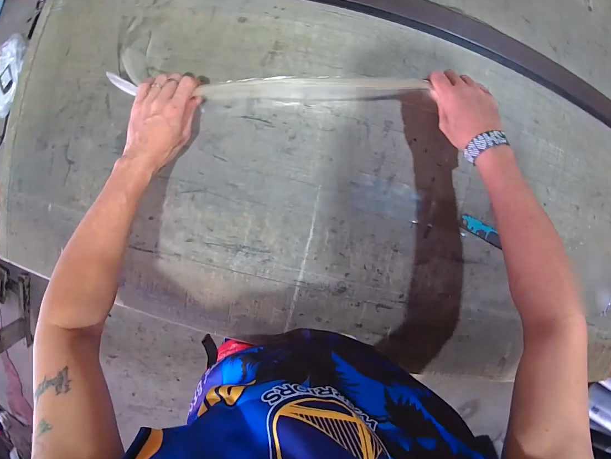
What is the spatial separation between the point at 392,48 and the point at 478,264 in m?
0.374

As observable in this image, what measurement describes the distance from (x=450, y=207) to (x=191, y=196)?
15.69 inches

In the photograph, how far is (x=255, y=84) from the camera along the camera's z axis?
1.520 ft

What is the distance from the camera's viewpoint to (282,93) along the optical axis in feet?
1.531

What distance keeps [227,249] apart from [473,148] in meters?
0.374

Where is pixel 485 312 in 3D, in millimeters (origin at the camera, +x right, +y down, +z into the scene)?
(318, 148, 531)

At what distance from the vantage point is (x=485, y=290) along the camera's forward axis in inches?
20.65

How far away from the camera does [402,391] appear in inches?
11.50

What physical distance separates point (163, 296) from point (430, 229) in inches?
17.36

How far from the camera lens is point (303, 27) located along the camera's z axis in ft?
1.482

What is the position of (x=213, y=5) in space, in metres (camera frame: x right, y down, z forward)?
(-0.147, -0.354, 0.442)

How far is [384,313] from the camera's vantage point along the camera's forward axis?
53.0cm

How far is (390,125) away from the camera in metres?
0.477

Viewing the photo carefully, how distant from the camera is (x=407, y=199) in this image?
498mm

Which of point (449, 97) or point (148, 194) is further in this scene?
point (148, 194)

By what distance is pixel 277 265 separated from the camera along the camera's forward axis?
51.2 cm

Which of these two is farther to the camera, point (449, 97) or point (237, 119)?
point (237, 119)

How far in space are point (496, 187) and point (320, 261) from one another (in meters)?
0.275

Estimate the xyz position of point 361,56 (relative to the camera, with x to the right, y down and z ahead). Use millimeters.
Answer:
(83, -257, 457)

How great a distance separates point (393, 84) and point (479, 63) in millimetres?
180
